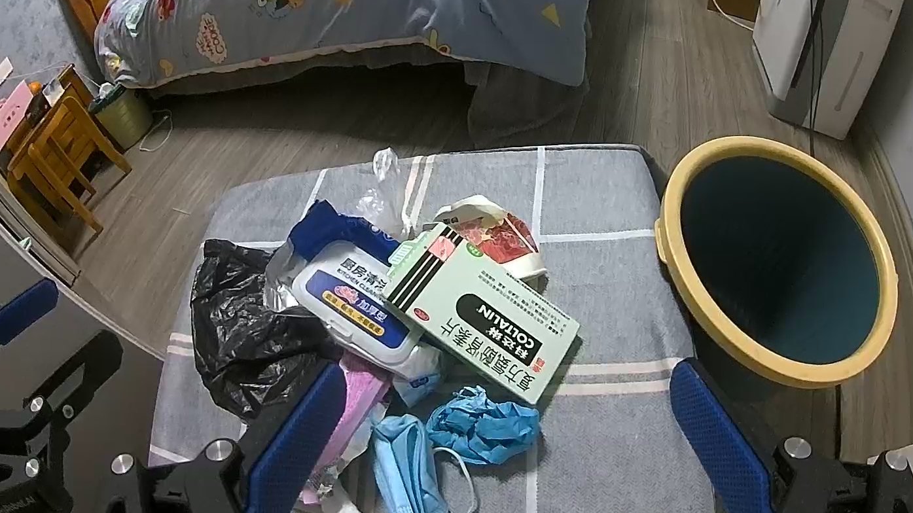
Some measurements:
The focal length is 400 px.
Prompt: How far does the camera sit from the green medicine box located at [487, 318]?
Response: Approximately 26.0 centimetres.

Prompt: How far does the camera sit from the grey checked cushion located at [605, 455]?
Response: Approximately 23.8 centimetres.

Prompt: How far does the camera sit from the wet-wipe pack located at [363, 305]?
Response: Approximately 24.9 centimetres.

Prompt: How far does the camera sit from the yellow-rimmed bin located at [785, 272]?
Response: Approximately 42.9 centimetres.

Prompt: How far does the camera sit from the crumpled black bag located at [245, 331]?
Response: Approximately 22.2 centimetres.

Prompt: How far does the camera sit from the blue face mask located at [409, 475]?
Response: Approximately 22.4 centimetres.

